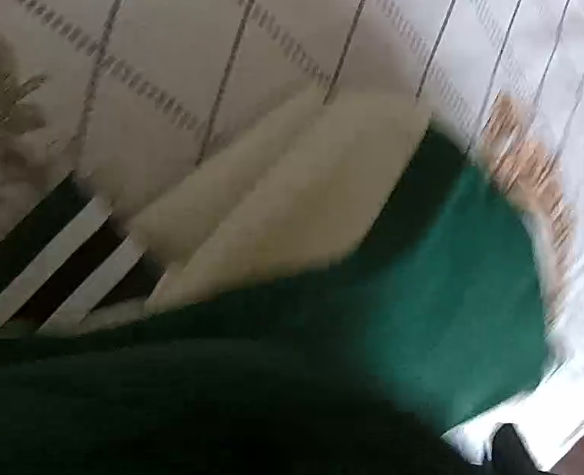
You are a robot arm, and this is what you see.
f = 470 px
**Checking: how far is the spot at pixel (228, 136) from my camera right now? [centimeters] No need to be exact.**
15cm

**Which one is more distant from the lens: the spot at pixel (31, 3) or the spot at pixel (99, 105)?**
The spot at pixel (99, 105)

**Estimate depth: the spot at pixel (130, 166). [centimeters] No need to be exact.**
13cm

**Distance of the spot at pixel (467, 0) from the lens? [centimeters] No need to be exact.**
17cm

